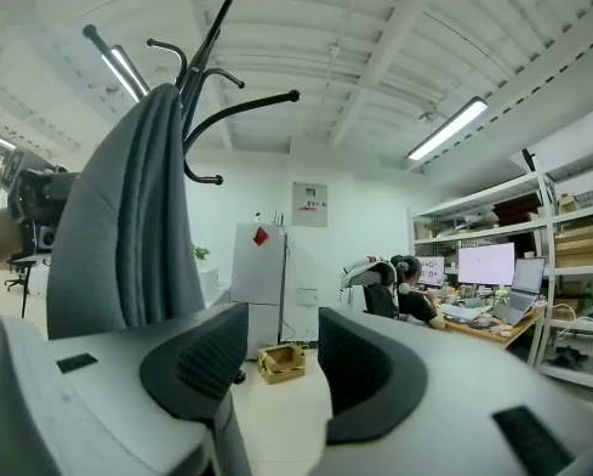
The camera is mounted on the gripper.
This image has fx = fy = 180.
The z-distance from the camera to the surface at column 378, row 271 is 1.2 m.
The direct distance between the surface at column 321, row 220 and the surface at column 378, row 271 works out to 1.3 m.
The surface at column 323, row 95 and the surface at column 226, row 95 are 1.1 m apart.
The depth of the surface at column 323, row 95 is 1.6 m.
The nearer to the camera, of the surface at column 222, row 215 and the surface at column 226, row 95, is the surface at column 226, row 95.
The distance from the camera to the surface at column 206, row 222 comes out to 2.3 m.
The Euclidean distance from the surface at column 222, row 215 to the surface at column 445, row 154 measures 3.7 m.
